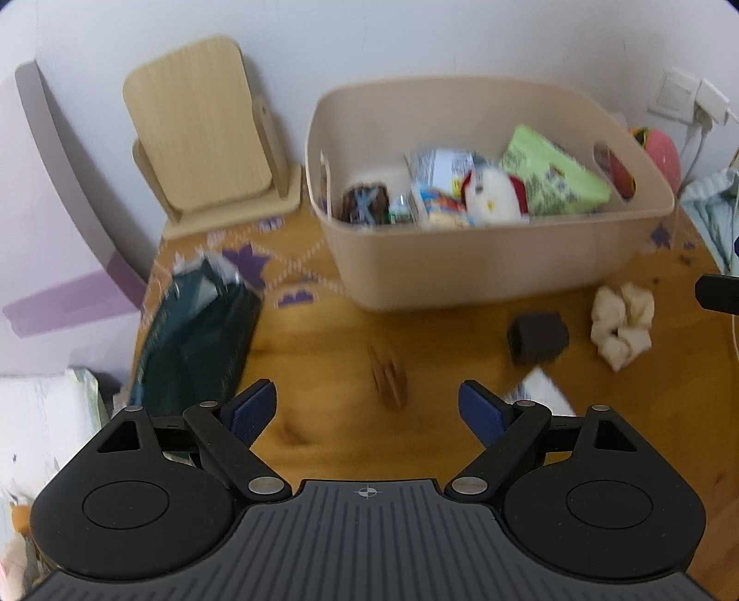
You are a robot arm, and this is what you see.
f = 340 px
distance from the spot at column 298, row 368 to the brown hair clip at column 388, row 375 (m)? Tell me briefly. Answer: Around 0.082 m, point to point.
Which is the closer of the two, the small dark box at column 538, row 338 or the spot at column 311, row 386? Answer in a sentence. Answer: The small dark box at column 538, row 338 is nearer the lens.
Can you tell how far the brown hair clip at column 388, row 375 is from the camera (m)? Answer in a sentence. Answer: It's 0.284 m away.
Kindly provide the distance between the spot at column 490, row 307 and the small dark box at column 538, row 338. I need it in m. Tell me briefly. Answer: Around 0.065 m.
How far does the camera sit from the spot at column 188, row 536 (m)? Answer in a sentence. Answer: It's about 0.043 m away.
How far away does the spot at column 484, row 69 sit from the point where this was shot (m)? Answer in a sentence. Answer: I'd estimate 0.335 m.
